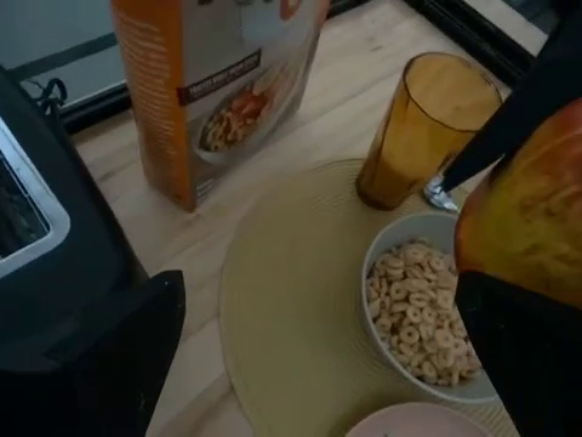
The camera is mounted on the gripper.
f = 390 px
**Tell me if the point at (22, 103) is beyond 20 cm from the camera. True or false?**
True.

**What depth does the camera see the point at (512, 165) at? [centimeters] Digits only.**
8.9

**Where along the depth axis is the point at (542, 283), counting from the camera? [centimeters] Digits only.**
8.3

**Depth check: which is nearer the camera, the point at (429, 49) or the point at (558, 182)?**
point at (558, 182)

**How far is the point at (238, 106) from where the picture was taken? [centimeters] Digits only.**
31.7

